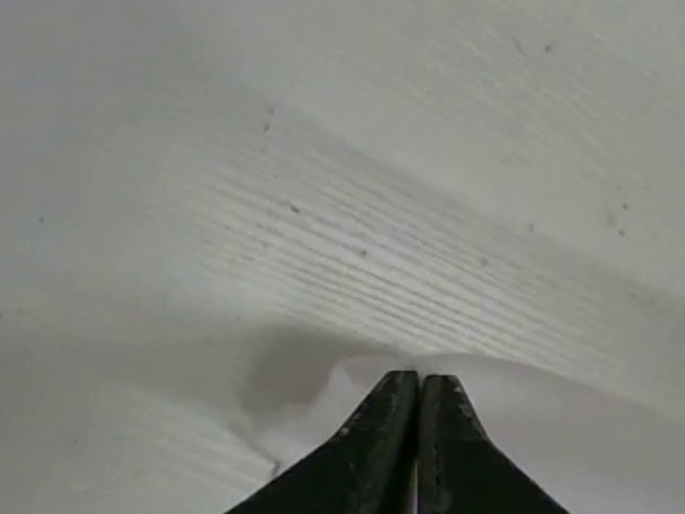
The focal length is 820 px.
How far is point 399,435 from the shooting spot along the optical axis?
111 mm

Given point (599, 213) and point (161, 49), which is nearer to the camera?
point (161, 49)

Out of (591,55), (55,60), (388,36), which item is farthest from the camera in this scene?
(591,55)

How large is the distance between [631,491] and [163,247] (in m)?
0.176

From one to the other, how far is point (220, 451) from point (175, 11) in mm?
117

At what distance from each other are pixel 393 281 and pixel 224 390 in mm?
57

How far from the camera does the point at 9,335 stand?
0.695 ft

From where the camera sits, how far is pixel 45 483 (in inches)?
8.44

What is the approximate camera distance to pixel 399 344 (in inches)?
9.62

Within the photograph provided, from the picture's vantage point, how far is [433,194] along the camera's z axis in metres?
0.247

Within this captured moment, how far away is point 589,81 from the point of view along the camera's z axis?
0.264 metres

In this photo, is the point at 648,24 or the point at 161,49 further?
the point at 648,24

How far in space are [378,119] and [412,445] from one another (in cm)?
14.4

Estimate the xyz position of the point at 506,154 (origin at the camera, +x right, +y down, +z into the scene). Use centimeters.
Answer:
(5.2, -3.2, 25.5)

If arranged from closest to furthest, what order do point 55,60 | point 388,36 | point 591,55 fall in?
point 55,60 < point 388,36 < point 591,55

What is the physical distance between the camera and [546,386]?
0.261 metres

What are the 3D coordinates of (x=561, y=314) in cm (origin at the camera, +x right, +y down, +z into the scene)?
(7.2, 1.9, 26.2)

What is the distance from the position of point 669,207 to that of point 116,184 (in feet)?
0.587

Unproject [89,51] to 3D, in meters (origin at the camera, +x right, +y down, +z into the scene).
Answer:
(-0.062, -0.051, 0.217)

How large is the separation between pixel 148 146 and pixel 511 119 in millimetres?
108

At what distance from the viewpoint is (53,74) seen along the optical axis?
8.44 inches

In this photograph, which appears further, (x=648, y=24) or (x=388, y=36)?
(x=648, y=24)

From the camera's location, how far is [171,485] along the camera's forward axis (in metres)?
0.224
